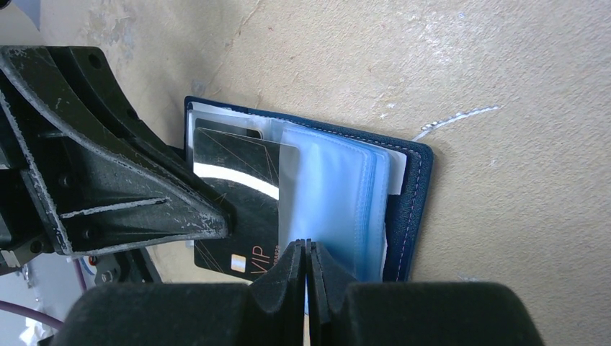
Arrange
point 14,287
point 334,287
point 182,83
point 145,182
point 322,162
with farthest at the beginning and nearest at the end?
point 14,287 → point 182,83 → point 145,182 → point 322,162 → point 334,287

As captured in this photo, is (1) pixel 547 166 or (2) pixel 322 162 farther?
(2) pixel 322 162

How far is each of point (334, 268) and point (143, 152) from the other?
0.394 ft

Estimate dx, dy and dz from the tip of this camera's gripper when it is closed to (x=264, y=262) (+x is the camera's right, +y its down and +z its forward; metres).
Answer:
(-0.023, 0.010, 0.023)

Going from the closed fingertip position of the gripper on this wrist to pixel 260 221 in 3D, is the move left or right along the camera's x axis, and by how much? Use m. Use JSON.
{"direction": "left", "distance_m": 0.024}

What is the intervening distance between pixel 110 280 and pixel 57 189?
0.777 feet

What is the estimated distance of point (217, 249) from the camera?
0.591 ft

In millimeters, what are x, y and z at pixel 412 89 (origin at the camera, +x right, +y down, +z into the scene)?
(39, -33, 120)

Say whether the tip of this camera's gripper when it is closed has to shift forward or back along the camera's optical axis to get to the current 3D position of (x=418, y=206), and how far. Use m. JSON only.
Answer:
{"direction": "back", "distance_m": 0.026}

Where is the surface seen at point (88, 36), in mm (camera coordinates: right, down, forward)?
(-225, -142, 313)

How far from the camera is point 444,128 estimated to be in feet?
0.38

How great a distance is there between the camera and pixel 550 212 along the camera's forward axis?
98 millimetres

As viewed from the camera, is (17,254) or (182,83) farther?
(182,83)

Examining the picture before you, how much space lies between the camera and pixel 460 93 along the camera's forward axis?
11.0 cm

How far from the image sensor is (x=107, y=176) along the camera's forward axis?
15.5 centimetres

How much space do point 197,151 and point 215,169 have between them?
1.7cm

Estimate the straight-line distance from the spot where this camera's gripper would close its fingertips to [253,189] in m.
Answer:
0.04

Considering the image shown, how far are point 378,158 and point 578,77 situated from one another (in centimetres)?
6.3

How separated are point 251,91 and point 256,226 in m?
0.07

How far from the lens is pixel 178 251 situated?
261 mm

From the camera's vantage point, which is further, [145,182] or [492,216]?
[145,182]

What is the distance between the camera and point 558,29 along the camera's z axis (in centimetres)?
9.1

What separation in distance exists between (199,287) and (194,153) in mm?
160

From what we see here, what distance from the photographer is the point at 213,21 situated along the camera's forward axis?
0.615 feet

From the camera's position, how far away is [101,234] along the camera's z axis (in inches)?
6.53

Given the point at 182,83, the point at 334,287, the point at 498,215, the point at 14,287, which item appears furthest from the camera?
the point at 14,287

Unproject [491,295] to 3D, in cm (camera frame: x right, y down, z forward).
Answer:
(1.9, 1.3, 3.3)
